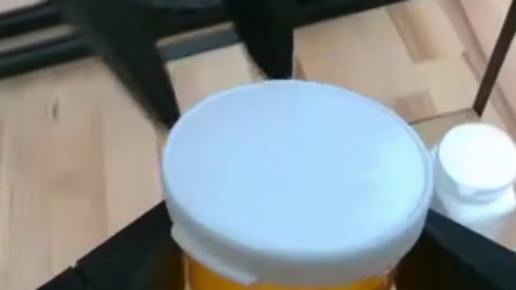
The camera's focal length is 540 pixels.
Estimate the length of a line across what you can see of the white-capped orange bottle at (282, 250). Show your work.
Physical size ~ 3.5 cm
Edge pixels: (181, 250), (410, 250)
Apparent size = 410 - 181 = 229 px
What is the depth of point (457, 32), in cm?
47.7
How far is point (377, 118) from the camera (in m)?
0.096
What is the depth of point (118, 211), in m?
0.429
